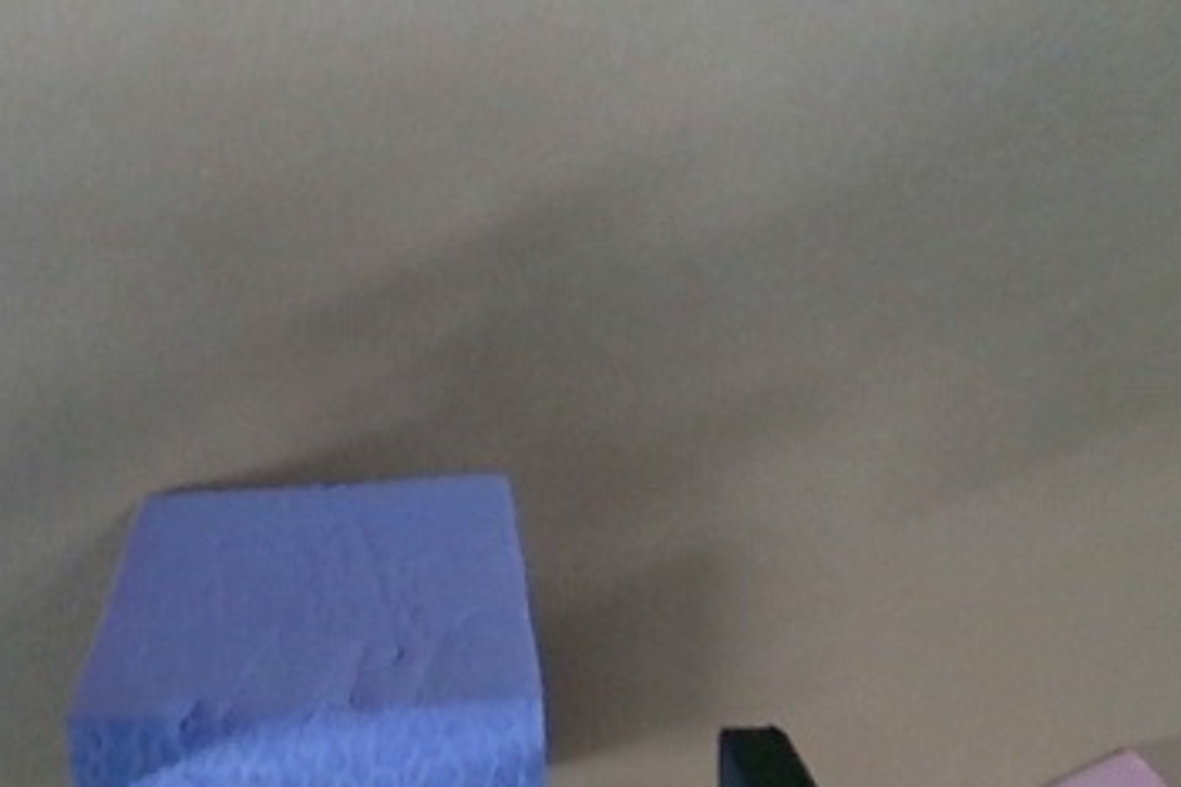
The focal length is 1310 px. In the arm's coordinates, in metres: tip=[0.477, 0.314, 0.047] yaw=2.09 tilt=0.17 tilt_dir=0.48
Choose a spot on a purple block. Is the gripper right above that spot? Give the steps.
Purple block: at (307, 704)
Where the gripper would land: (340, 748)
Offset right in the image ≈ -0.003 m
Offset up in the image ≈ 0.018 m
Image right, in the arm's axes = (cos(yaw), sin(yaw)) = (cos(2.09), sin(2.09)) = (-0.496, 0.868)
Image up, in the arm's axes = (-sin(yaw), cos(yaw)) = (-0.868, -0.496)
Move = offset right · image right + offset up · image up = -0.003 · (-0.496, 0.868) + 0.018 · (-0.868, -0.496) = (-0.014, -0.012) m
New position = tip + move = (0.477, 0.314) + (-0.014, -0.012) = (0.463, 0.302) m
Length of the move = √((-0.014)² + (-0.012)²) = 0.018 m
Lined up (within 0.02 m)? 0.018 < 0.02, so yes
